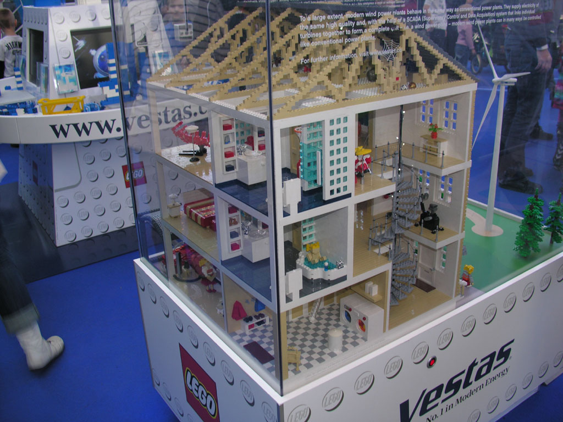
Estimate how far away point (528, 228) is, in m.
1.56
